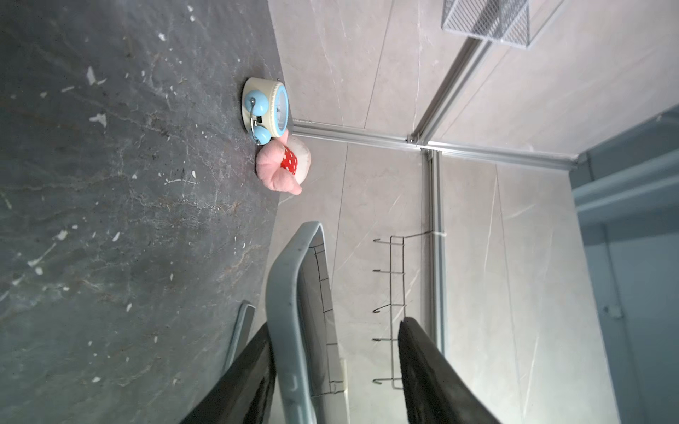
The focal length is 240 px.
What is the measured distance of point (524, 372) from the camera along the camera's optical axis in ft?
2.03

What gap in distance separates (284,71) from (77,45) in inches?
19.87

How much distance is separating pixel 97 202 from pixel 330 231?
1.860ft

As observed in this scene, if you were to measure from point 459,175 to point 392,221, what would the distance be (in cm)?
27.6

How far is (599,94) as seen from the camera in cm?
55.2

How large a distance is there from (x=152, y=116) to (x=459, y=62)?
570 millimetres

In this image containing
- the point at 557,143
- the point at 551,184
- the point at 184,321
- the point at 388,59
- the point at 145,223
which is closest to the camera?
the point at 145,223

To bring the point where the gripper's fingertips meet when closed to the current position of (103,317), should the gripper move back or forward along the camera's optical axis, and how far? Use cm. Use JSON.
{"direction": "forward", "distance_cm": 8.3}

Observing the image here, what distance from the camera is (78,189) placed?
0.493 ft

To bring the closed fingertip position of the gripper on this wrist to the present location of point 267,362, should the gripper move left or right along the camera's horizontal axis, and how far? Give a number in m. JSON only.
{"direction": "left", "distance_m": 0.024}

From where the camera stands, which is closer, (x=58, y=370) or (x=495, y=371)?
(x=58, y=370)

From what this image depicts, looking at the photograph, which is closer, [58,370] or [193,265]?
[58,370]

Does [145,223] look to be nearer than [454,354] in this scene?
Yes

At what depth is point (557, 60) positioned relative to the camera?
48.8cm

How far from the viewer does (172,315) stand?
25.7 centimetres

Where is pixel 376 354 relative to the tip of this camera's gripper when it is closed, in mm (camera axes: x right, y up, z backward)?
(97, -321, -521)

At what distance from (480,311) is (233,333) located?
2.061ft

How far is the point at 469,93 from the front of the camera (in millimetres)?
593

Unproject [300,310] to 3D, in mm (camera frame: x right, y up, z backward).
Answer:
(-14, -36, -85)

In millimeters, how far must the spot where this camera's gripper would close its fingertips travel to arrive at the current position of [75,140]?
190

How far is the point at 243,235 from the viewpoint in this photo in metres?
0.44

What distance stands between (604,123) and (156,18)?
966mm

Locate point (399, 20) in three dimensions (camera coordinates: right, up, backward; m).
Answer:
(0.115, 0.325, -0.456)

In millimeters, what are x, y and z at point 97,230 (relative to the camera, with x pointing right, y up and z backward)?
(-169, -19, -165)

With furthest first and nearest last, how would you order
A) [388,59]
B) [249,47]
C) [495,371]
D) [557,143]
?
[557,143] > [495,371] > [388,59] > [249,47]

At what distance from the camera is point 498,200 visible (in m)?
0.76

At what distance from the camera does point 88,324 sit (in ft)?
0.55
